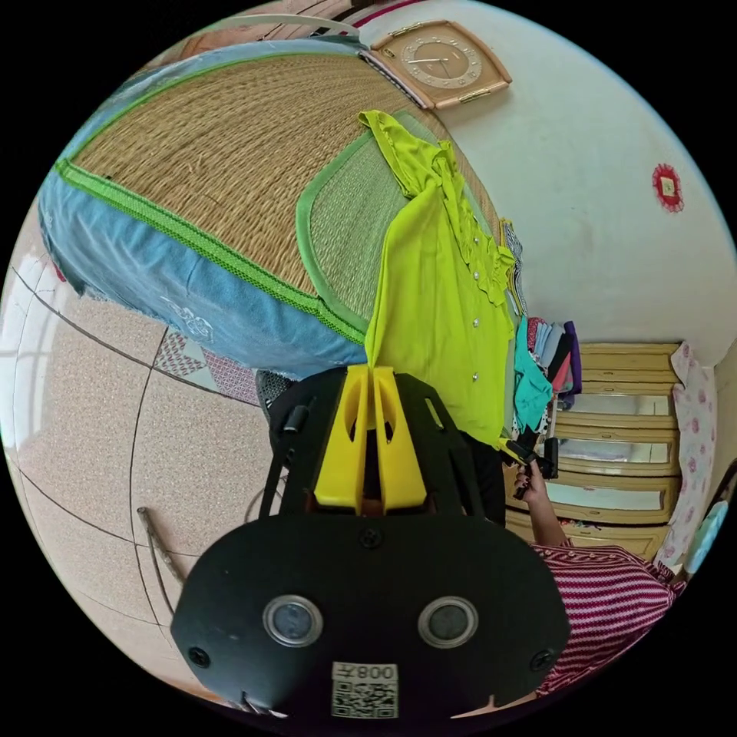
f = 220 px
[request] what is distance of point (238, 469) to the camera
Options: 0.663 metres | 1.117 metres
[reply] 0.663 metres
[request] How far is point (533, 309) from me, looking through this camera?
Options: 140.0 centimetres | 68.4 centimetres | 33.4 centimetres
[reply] 140.0 centimetres
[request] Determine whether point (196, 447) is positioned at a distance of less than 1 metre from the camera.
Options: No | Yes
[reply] Yes
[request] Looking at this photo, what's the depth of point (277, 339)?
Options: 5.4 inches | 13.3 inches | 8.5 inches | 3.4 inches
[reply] 8.5 inches
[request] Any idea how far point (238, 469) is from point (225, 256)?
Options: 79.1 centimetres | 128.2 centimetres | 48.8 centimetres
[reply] 79.1 centimetres
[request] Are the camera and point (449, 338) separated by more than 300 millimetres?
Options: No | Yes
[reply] Yes
